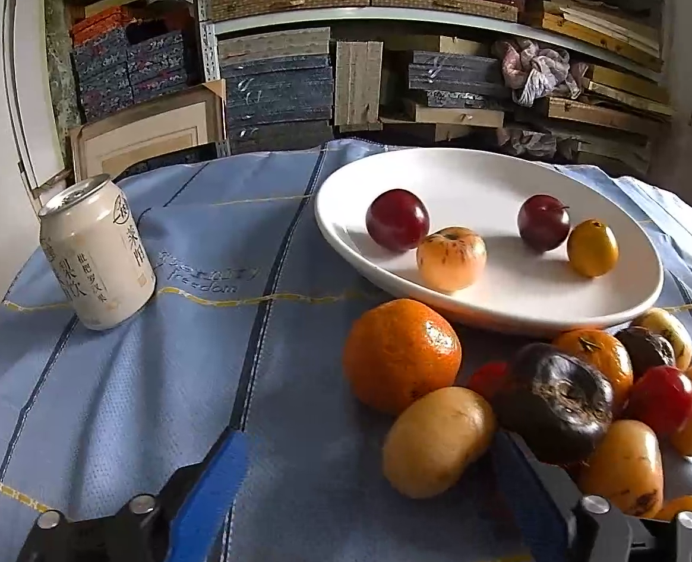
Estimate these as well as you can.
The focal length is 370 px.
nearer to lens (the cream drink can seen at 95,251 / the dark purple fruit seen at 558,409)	dark purple fruit
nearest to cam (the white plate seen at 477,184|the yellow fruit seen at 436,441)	yellow fruit
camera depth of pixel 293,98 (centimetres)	120
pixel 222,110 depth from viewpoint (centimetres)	112
